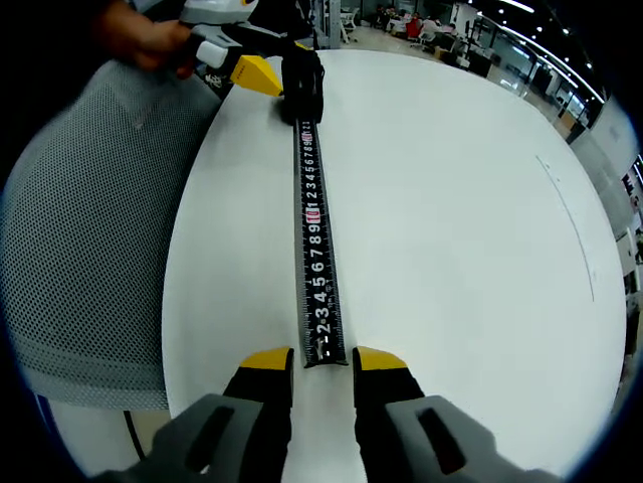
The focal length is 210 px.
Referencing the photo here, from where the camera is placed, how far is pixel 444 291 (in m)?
0.14

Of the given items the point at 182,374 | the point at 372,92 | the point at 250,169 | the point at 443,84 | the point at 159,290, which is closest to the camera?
the point at 182,374

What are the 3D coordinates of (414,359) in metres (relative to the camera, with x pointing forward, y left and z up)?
(0.124, -0.062, -0.077)

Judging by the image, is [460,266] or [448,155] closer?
[460,266]

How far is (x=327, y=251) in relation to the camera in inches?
5.74

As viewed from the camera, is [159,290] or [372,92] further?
[372,92]

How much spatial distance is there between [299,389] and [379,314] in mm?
75

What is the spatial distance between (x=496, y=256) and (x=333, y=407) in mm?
189

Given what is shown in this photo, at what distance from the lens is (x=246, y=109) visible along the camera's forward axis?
0.25 meters

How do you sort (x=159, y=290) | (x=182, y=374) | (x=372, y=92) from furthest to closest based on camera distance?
1. (x=372, y=92)
2. (x=159, y=290)
3. (x=182, y=374)

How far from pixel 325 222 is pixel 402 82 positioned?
0.35 m

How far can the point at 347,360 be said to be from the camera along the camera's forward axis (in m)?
0.12

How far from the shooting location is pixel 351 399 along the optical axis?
0.12 m

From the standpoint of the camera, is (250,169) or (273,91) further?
(250,169)

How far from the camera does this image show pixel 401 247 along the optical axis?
15.8 cm

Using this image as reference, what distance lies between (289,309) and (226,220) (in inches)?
3.74

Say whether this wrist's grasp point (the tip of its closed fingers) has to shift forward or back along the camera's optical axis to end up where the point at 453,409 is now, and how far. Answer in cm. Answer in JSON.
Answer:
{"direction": "back", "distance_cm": 8.2}

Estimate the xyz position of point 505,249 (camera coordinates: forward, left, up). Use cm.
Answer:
(15.5, -18.0, 0.0)

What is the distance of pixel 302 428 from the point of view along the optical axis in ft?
0.35

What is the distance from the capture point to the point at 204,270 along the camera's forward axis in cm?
15.2

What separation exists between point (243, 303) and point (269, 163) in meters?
0.14

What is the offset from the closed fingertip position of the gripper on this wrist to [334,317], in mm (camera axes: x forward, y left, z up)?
(1, -1, 20)

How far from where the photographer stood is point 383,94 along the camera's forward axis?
260 mm

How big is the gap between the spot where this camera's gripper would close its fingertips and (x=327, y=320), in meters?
0.02

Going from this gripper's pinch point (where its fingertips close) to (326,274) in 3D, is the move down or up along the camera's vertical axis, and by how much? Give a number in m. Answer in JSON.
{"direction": "up", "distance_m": 0.045}

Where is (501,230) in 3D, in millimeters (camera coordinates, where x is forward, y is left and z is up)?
(163, -182, 19)

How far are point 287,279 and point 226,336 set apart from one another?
0.207ft
